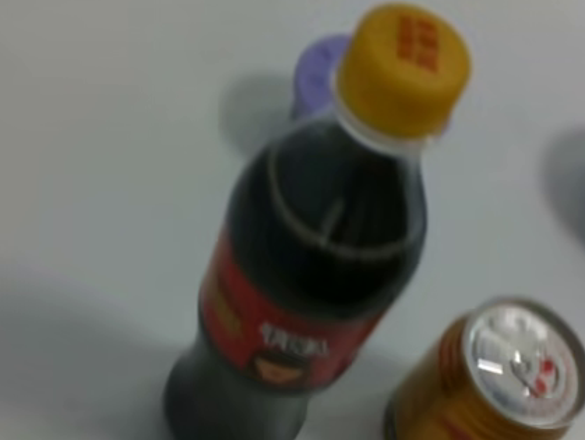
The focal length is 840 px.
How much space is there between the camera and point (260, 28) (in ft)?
1.712

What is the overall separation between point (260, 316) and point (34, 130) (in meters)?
0.230

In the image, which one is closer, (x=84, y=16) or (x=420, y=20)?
(x=420, y=20)

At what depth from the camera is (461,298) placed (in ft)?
1.450

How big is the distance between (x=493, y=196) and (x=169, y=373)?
0.225 metres

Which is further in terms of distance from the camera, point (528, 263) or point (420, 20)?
point (528, 263)

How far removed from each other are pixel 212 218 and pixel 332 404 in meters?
0.112

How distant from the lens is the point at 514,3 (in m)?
0.607

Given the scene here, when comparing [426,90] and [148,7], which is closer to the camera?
[426,90]

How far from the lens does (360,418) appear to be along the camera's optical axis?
1.273ft

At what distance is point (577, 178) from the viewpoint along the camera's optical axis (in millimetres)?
522

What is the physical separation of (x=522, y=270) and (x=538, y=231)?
0.108 ft

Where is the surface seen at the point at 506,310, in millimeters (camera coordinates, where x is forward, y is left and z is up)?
(331, -84, -36)

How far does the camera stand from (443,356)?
1.086ft

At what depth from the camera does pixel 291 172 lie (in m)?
0.225

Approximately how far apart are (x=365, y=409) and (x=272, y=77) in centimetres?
20.9

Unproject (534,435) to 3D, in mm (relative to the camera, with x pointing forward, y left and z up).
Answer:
(311, -90, -80)

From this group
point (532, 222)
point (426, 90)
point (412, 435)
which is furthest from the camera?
point (532, 222)

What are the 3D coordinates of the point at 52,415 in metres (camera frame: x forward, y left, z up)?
(0.347, 0.098, -0.080)

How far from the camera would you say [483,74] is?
0.552m

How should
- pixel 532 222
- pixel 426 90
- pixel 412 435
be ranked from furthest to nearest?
pixel 532 222 → pixel 412 435 → pixel 426 90

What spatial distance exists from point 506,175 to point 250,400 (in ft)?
0.884

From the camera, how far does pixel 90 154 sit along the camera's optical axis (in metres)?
0.428
